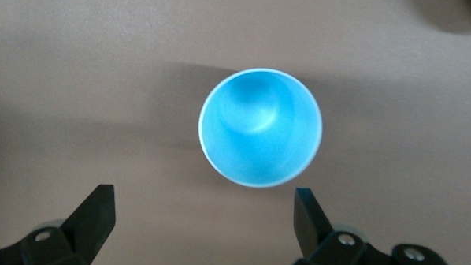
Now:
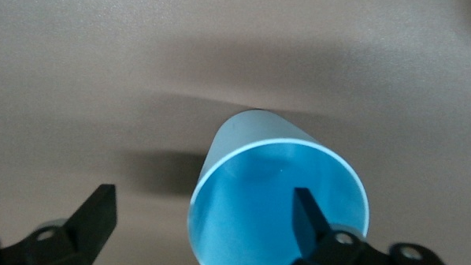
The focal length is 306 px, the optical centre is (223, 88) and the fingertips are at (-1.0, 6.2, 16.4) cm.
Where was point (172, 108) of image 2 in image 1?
[184, 76]
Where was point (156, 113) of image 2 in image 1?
[172, 83]
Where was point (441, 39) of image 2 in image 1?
[386, 18]
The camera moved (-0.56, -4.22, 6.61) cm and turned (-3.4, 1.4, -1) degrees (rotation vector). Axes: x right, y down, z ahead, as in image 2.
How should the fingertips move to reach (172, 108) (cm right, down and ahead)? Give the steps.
Match in image 1: (184, 76)
Lens distortion: small
Without the rotation = (184, 76) rotated by (3.4, -1.4, 1) degrees = (177, 57)
Parallax in y = 57 - 108 = -51 px
Pixels from centre = 57 - 88 = -31 px
Depth = (focal length × move down - pixels from centre × move ahead) / parallax = (306 × (-4.22) - (-31) × 6.61) / (-51) = (-1291.32 - (-204.91)) / (-51) = -1086.41 / (-51) = 21.3 cm
Right of the camera = (x - centre x) × depth / focal length = (172 - 223) × 21.3 / 306 = -3.5 cm
Down from the camera = (y - centre y) × depth / focal length = (108 - 88) × 21.3 / 306 = 1.4 cm
From the fingertips = (right, down, depth) - fingertips = (-3.5, 1.4, 21.3) - (-1.0, 6.2, 16.4) = (-2.5, -4.8, 4.9) cm
Is that point where the fingertips would close? no
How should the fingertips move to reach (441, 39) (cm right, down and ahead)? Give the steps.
Match in image 1: (386, 18)
Lens distortion: small
Without the rotation = (386, 18) rotated by (3.4, -1.4, 1) degrees = (380, 2)
Parallax in x = 380 - 441 = -61 px
Pixels from centre = 380 - 223 = 157 px
Depth = (focal length × move right - pixels from centre × move ahead) / parallax = (306 × (-0.56) - 157 × 6.61) / (-61) = (-171.36 - 1037.77) / (-61) = -1209.13 / (-61) = 19.8 cm
Right of the camera = (x - centre x) × depth / focal length = (441 - 223) × 19.8 / 306 = 14.1 cm
Down from the camera = (y - centre y) × depth / focal length = (39 - 88) × 19.8 / 306 = -3.2 cm
From the fingertips = (right, down, depth) - fingertips = (14.1, -3.2, 19.8) - (-1.0, 6.2, 16.4) = (15.1, -9.4, 3.4) cm
Is that point where the fingertips would close? no
